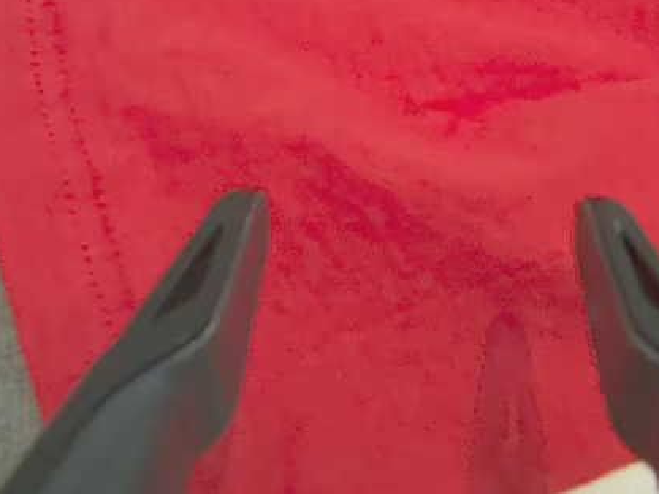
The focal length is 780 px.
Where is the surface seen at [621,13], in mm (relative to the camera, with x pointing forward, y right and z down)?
(165, 65, -52)

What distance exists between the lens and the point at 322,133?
0.14 metres

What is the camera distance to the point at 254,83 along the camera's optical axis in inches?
5.54

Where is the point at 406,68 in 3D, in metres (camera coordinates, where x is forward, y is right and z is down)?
(0.149, 0.015, -0.035)

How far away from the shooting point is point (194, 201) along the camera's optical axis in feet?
0.43

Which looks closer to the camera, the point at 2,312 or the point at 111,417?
the point at 111,417

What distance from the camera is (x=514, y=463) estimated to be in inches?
4.88

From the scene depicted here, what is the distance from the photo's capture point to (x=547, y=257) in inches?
5.34

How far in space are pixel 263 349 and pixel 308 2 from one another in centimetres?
7.0

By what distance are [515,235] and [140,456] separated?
81 mm

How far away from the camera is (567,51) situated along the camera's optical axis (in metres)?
0.16

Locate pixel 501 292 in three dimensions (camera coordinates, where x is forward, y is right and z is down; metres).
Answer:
(0.134, 0.030, 0.008)

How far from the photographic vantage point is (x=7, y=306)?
12.2cm

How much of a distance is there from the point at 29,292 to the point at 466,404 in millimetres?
70

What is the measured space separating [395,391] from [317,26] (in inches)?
2.81

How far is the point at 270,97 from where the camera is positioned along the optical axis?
5.51 inches

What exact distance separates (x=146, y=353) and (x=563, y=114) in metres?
0.10

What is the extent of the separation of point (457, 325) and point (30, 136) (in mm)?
78

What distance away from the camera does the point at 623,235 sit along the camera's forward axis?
94 millimetres
